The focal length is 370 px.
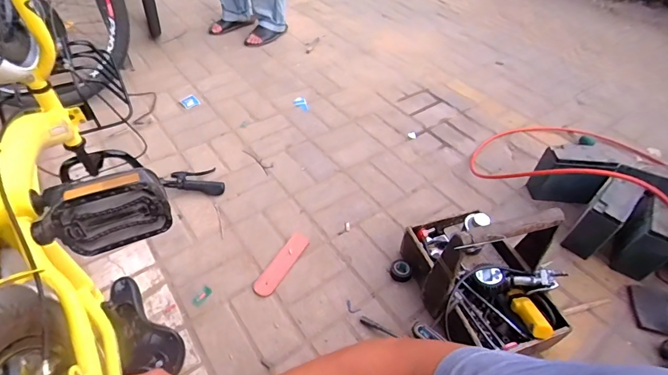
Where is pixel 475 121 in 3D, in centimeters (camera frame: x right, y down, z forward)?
(52.5, -24.6, 137.8)

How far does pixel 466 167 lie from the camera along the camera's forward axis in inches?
46.50

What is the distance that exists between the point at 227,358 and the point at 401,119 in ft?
3.160

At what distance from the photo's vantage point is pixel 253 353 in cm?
80.2

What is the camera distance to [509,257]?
2.886 ft

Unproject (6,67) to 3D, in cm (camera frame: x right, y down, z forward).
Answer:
(-48.2, -17.6, 54.7)

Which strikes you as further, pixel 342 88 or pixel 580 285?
pixel 342 88

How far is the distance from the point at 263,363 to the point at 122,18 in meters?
1.279

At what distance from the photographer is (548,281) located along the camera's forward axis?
2.646 ft

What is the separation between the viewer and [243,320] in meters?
0.849

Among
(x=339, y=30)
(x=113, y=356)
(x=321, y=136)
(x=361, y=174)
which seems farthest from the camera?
(x=339, y=30)

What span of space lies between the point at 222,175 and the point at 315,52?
2.583ft

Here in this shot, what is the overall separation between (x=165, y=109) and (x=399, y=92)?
893mm

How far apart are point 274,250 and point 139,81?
1.018m

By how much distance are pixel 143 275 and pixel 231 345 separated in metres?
0.297

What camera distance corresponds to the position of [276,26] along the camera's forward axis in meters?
1.761

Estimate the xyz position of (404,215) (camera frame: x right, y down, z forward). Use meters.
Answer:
(0.204, 0.081, 1.078)

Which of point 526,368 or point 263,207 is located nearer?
point 526,368

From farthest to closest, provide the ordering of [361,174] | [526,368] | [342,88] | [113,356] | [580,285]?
[342,88], [361,174], [580,285], [113,356], [526,368]

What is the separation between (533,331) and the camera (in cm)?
74.5

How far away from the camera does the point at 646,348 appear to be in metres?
0.834

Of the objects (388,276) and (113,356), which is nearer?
(113,356)

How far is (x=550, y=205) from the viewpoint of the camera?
3.735 feet
